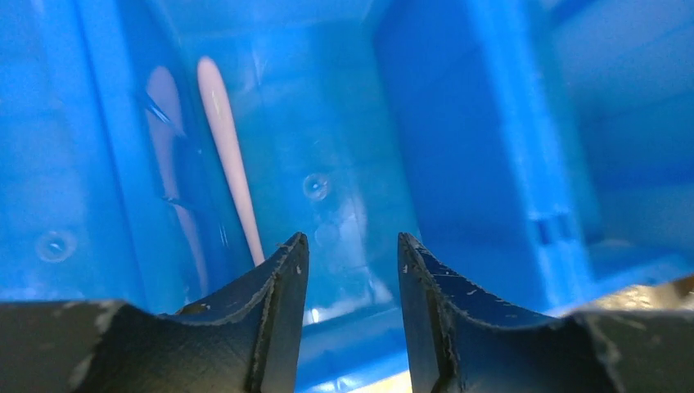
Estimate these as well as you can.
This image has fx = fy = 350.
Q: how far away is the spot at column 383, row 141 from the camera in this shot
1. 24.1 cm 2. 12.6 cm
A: 1
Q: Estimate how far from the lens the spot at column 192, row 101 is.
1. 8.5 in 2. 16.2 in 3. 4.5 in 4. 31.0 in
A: 1
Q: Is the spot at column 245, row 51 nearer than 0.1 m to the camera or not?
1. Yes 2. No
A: 2
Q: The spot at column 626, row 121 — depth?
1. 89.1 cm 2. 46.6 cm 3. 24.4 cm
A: 3
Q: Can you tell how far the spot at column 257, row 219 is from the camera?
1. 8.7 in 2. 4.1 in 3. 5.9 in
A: 1
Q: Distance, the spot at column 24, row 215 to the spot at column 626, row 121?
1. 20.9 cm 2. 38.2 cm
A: 2
